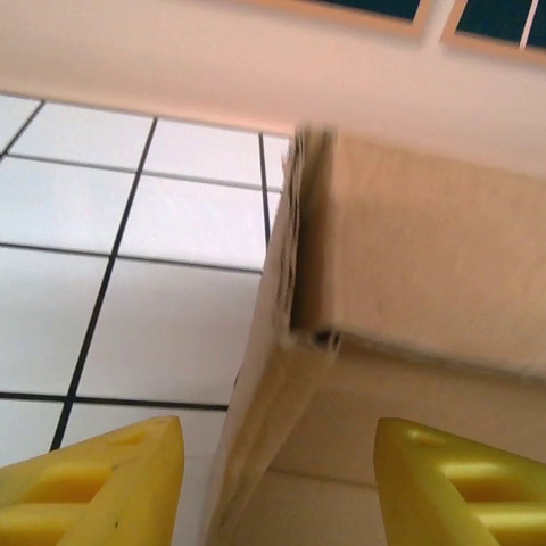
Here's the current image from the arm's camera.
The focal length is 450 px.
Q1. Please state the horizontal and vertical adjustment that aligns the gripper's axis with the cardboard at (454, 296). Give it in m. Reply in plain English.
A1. 0.026 m to the right and 0.039 m up, then it's aligned.

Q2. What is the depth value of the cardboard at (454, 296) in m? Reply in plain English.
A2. 0.068 m from the camera.

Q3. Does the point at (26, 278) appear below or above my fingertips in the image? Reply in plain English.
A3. The point at (26, 278) appears above the fingertips in the image.

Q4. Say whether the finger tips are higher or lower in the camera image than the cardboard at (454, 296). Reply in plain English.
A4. In the camera image, the finger tips appear lower than the cardboard at (454, 296).

